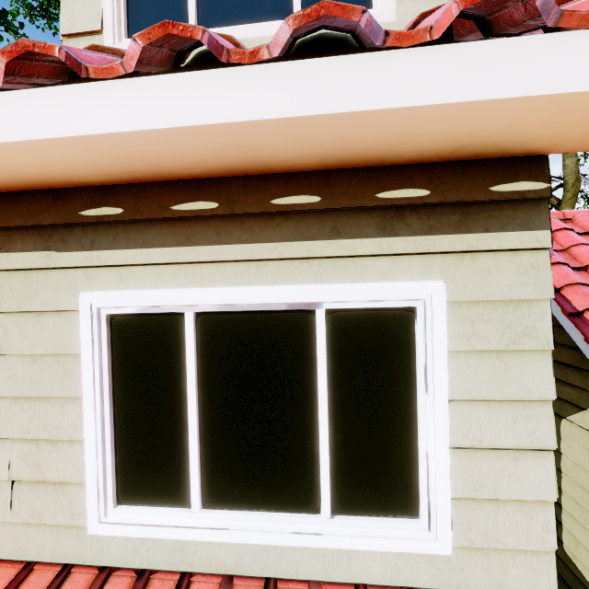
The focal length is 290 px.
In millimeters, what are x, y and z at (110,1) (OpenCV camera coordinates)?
(-1025, -1637, 1645)

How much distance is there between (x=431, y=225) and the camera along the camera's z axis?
4.91ft

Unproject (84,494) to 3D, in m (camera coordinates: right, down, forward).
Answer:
(-1.22, 1.16, 1.71)

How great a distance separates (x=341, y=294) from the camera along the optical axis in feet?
5.05

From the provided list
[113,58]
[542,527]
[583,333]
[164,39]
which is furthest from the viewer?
[583,333]

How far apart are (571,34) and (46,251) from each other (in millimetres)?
2541

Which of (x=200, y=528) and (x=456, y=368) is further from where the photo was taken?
(x=200, y=528)

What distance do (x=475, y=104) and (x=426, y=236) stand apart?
1.97ft

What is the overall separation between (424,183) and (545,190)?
1.86 feet

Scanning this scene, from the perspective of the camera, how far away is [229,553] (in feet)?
5.34

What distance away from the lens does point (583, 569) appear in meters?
3.76

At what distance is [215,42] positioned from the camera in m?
1.05

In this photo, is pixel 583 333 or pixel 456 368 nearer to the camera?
pixel 456 368

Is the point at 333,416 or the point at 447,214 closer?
the point at 447,214

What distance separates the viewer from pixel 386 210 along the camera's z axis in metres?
1.53

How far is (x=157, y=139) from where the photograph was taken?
1195mm

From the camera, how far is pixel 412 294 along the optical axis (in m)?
1.50

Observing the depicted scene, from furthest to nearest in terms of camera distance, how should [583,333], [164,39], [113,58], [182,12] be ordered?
[583,333], [182,12], [113,58], [164,39]

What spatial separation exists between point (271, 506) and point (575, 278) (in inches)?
178

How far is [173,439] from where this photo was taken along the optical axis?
1707 mm

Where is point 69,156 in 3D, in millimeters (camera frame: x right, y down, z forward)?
(-1010, -618, 1322)

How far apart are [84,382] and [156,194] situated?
1150 millimetres

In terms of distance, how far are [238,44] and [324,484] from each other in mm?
2252
